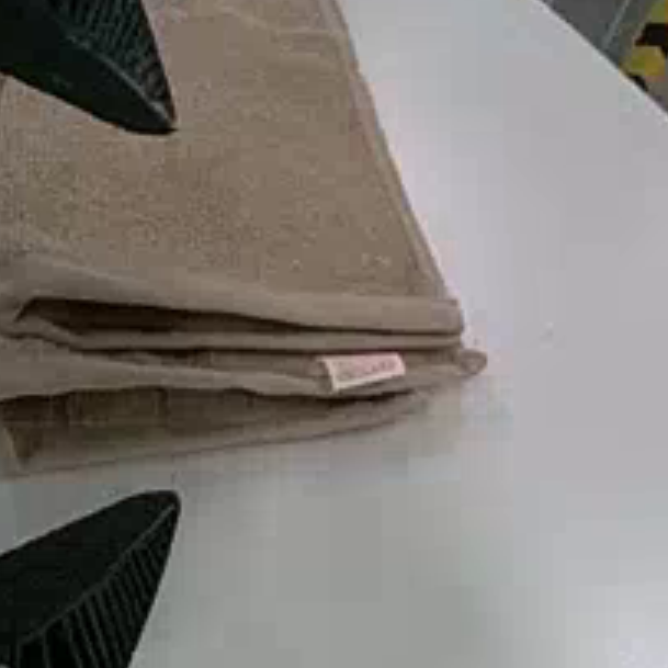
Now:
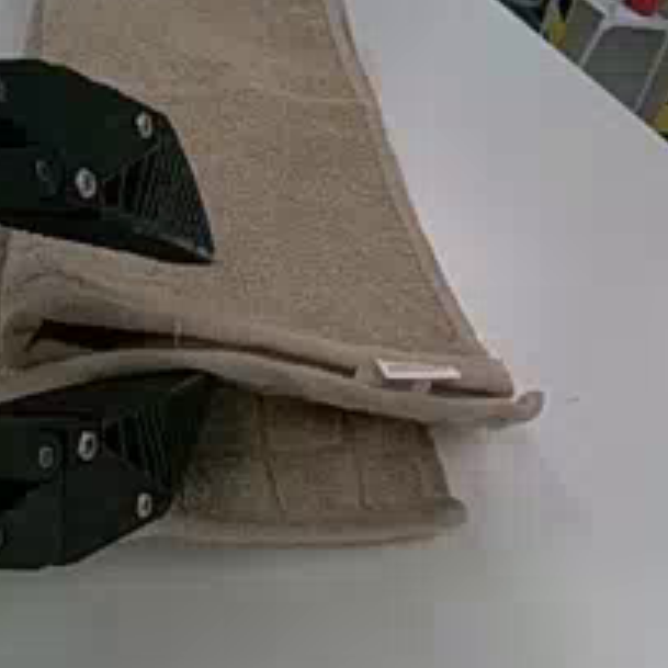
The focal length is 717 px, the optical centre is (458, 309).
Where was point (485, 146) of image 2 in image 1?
[462, 89]
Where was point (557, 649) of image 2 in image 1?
[538, 556]
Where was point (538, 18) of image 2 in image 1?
out of view
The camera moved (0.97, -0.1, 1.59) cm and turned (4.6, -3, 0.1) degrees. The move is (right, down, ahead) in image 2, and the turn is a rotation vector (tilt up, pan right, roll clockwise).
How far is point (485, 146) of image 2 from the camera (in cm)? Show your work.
In image 1: (462, 89)
Lens distortion: small
Without the rotation = (462, 89) rotated by (-4.6, 3, -0.1) degrees = (499, 150)
Disparity in x = 499 − 485 = 14 px
Pixels from centre = 499 − 458 = 41 px
Depth = (focal length × move right − pixels from centre × move ahead) / disparity = (717 × 0.97 − 41 × 1.59) / 14 = (695.49 − 65.19) / 14 = 630.3 / 14 = 45.0 cm
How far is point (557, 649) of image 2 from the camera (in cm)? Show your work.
In image 1: (538, 556)
Lens distortion: small
Without the rotation = (538, 556) rotated by (-4.6, 3, -0.1) degrees = (580, 624)
Disparity in y = 624 − 649 = -25 px
Pixels from centre = 624 − 309 = 315 px
Depth = (focal length × move down − pixels from centre × move ahead) / disparity = (717 × (-0.1) − 315 × 1.59) / (-25) = (-71.7 − 500.85) / (-25) = -572.55 / (-25) = 22.9 cm
